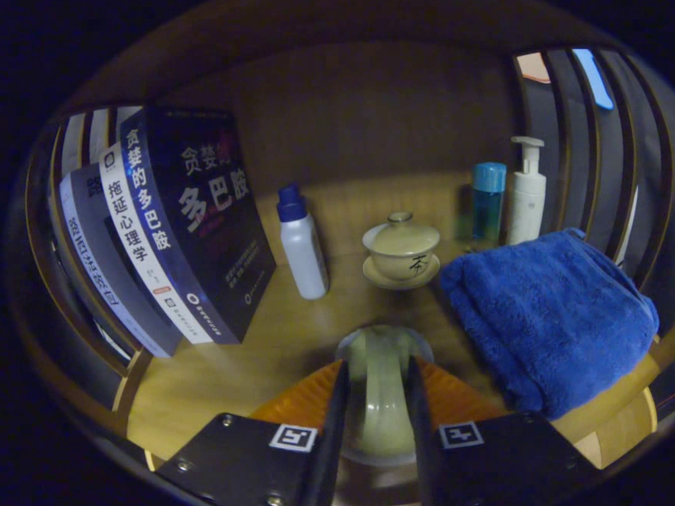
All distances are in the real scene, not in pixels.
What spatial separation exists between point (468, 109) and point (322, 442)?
0.400 m

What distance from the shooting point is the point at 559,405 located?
70 millimetres

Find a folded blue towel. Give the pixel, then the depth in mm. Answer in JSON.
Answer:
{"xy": [551, 320], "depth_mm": 114}

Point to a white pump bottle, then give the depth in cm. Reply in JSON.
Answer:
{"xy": [525, 190], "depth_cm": 23.0}

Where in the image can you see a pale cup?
(380, 396)

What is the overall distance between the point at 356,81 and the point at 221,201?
0.762ft

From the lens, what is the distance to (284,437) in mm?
60

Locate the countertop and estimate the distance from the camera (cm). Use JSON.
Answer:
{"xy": [253, 350], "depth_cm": 22.2}

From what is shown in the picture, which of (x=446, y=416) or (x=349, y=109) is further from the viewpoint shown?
(x=349, y=109)

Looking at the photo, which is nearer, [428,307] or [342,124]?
[428,307]

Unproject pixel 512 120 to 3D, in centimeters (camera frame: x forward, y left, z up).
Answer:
(25.0, -24.1, 23.4)

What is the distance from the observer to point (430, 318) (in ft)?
0.705

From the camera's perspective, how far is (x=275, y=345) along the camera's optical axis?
0.224 m

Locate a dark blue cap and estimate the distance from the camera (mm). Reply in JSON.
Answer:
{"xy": [292, 204], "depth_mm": 239}

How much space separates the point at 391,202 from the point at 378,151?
3.24 inches

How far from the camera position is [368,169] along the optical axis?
306mm

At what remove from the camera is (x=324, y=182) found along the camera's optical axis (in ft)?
1.036

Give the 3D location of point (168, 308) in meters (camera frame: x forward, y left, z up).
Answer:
(0.210, 0.179, -0.059)

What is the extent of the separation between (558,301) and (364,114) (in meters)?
0.309

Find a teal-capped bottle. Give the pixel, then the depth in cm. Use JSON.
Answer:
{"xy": [488, 199], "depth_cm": 23.5}

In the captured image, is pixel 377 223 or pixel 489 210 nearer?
pixel 489 210

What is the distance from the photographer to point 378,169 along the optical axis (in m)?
0.306

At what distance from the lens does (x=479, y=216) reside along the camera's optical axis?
0.837ft
